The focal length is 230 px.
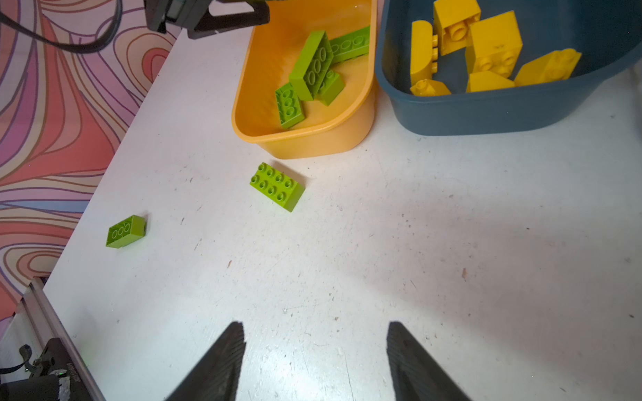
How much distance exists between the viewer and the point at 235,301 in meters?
0.26

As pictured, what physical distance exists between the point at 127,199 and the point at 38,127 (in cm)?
24.7

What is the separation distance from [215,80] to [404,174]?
1.298ft

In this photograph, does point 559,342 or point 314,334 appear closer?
point 559,342

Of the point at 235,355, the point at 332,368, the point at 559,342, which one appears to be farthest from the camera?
the point at 332,368

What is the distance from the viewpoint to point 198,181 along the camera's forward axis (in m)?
0.36

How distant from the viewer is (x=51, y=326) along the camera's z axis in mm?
389

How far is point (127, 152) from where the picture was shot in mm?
486

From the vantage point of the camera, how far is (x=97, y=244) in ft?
1.38

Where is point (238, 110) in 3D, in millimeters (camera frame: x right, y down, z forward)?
(-98, -99, 270)

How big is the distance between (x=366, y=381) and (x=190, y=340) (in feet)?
0.68

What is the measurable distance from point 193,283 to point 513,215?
1.138 feet

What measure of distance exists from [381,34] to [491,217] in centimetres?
17.5

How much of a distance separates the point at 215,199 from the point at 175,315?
0.15 meters

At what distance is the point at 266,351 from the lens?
23.0 centimetres

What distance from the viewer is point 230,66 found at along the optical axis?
1.410ft

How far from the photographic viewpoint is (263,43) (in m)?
0.32

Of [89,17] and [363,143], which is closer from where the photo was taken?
[363,143]

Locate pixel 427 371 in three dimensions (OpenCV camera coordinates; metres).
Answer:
(0.030, 0.046, 0.067)

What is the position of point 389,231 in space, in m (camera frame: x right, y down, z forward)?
(0.063, 0.028, 0.222)

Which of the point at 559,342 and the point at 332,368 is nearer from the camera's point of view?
the point at 559,342

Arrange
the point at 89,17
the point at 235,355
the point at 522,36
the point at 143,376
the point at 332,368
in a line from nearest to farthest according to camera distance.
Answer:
the point at 235,355, the point at 332,368, the point at 522,36, the point at 143,376, the point at 89,17

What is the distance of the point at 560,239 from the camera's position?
0.572 feet
